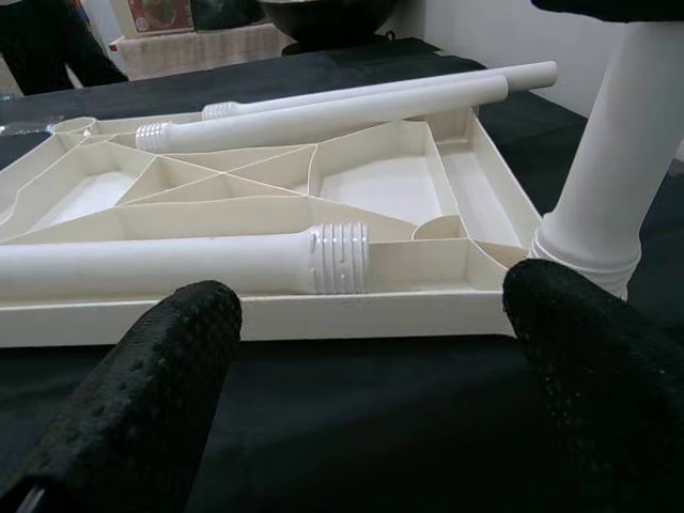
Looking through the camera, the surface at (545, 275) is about 86 mm away.
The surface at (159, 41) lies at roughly 1120 mm from the camera.
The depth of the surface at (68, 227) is 324 mm.
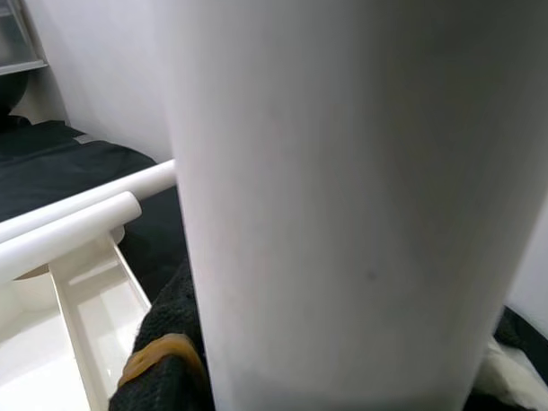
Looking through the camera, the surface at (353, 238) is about 45 mm away.
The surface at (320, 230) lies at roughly 46 mm from the camera.
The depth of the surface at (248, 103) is 43 mm.
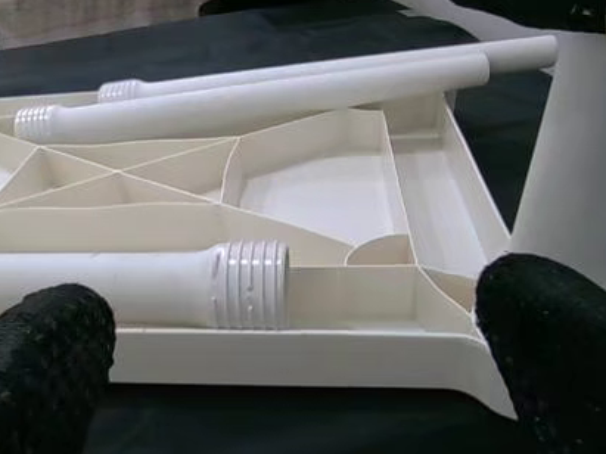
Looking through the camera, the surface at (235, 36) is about 808 mm away.
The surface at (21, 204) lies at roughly 378 mm from the camera.
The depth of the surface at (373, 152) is 452 mm.
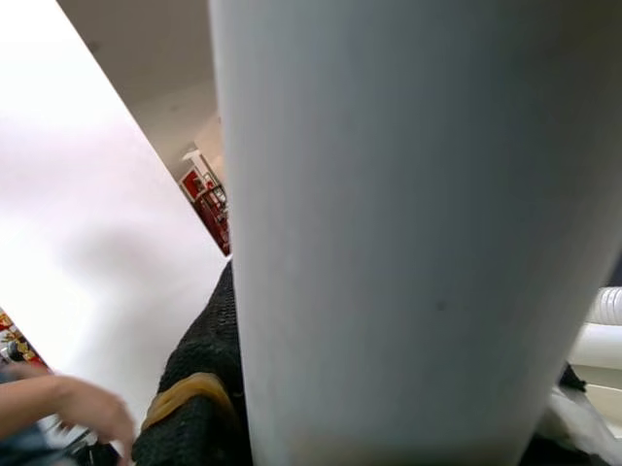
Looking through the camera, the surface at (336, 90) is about 44 mm away.
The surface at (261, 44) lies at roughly 47 mm from the camera.
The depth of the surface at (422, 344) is 54 mm.
